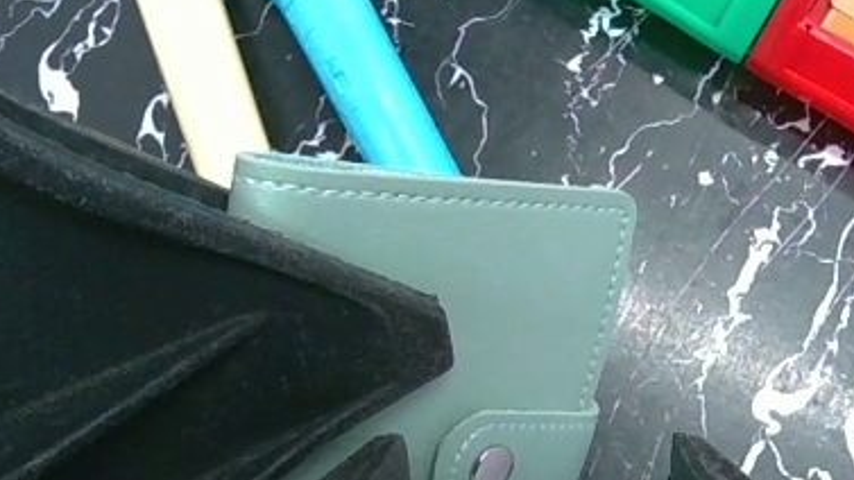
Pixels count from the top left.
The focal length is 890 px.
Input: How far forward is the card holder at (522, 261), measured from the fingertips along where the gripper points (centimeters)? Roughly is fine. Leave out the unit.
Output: 3
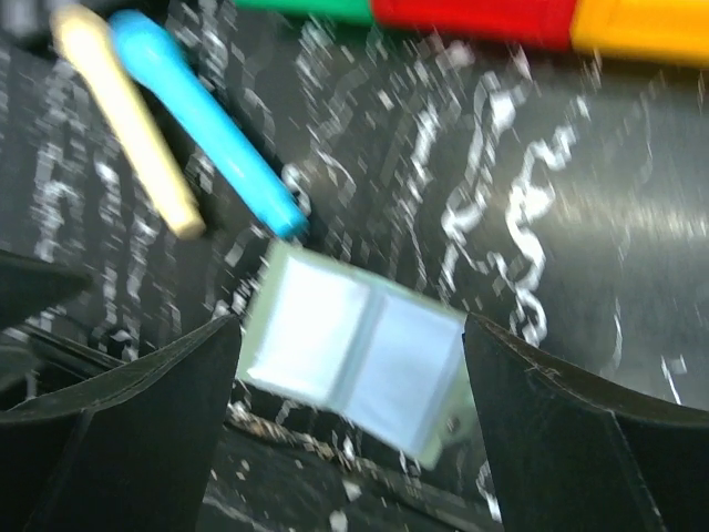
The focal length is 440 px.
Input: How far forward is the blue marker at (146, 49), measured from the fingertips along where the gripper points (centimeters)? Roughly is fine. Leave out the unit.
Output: 27
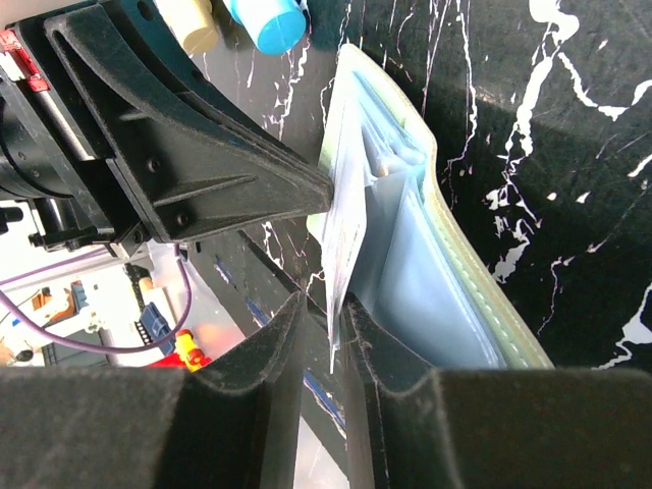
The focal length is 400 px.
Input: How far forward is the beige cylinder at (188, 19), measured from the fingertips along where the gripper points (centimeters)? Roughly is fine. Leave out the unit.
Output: 18
